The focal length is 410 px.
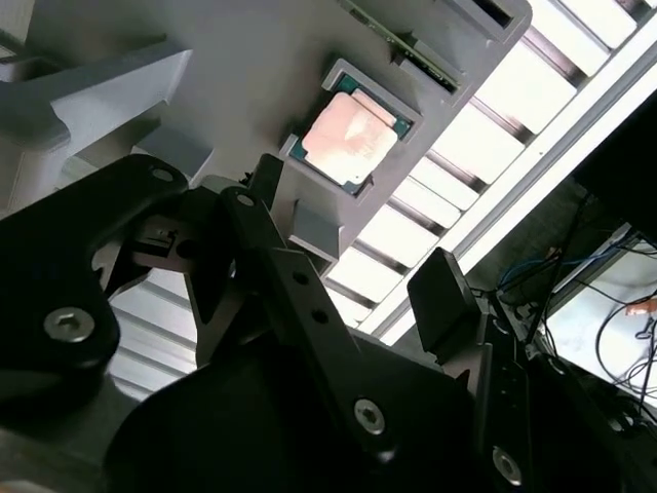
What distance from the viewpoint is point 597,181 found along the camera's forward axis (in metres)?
1.06

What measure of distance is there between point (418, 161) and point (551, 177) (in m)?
0.09

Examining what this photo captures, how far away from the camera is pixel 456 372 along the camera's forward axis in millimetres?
104

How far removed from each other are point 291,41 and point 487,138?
0.420 feet

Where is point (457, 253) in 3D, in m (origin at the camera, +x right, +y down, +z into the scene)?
(0.094, 0.006, 0.293)

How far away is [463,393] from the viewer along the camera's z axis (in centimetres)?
8.7

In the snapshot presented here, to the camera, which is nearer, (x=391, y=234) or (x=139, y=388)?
(x=391, y=234)

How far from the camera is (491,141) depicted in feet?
0.81

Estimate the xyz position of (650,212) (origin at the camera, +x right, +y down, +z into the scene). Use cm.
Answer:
(71.6, -7.2, 89.0)

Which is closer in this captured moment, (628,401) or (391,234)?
(391,234)

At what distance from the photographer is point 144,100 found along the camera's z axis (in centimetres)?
19.3

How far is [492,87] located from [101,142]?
234mm

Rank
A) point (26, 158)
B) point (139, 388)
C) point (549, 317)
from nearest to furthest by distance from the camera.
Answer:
point (26, 158) → point (139, 388) → point (549, 317)

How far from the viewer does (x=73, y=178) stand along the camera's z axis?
0.865 ft

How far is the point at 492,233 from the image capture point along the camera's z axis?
281 mm

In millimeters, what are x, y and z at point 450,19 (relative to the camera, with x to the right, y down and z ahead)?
(63, -115, 206)

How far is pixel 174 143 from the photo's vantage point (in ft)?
0.75

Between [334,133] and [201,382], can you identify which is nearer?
[201,382]

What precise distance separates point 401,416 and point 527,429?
2.9 centimetres

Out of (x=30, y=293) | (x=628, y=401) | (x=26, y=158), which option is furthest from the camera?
(x=628, y=401)

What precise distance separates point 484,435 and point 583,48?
234 mm

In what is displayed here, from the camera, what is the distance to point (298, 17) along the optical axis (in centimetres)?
20.8

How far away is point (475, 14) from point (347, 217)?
133mm
